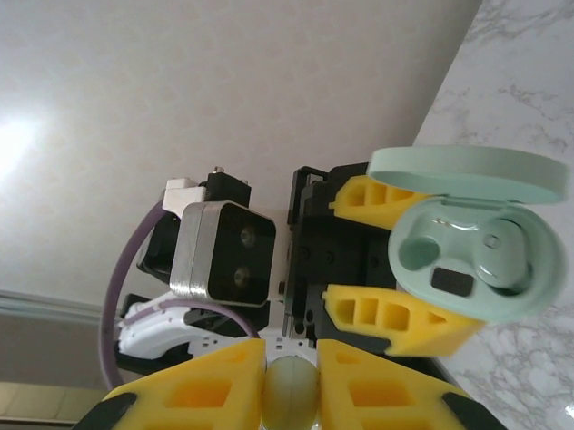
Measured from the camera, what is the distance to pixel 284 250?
0.199 metres

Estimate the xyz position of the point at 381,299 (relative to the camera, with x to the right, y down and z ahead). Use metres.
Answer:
(0.039, 0.035, 0.145)

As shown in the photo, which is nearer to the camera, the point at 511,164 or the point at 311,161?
the point at 511,164

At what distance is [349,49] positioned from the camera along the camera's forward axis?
0.656 m

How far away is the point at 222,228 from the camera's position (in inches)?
5.70

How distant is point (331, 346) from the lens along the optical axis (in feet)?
0.274

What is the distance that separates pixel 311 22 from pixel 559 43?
367 mm

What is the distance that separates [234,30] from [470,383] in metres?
0.629

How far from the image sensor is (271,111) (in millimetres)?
663

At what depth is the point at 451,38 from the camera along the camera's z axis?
2.280 feet

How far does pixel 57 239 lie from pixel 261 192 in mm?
391

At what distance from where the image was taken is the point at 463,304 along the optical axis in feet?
0.392

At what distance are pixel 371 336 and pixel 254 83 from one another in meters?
0.576

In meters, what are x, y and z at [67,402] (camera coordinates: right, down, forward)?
(-1.390, 1.189, 2.245)

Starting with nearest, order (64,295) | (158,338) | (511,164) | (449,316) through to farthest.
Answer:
(511,164) → (449,316) → (158,338) → (64,295)

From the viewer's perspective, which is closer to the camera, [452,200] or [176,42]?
[452,200]

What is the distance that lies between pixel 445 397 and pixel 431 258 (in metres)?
0.080

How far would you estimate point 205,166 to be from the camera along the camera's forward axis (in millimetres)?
674

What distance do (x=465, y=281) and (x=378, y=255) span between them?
0.084 m

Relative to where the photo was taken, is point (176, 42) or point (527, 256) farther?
point (176, 42)

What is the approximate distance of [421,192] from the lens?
0.141m

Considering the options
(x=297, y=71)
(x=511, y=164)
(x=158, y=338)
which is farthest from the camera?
(x=297, y=71)

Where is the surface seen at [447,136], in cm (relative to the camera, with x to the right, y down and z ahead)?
(27.2, -13.4, 60.6)
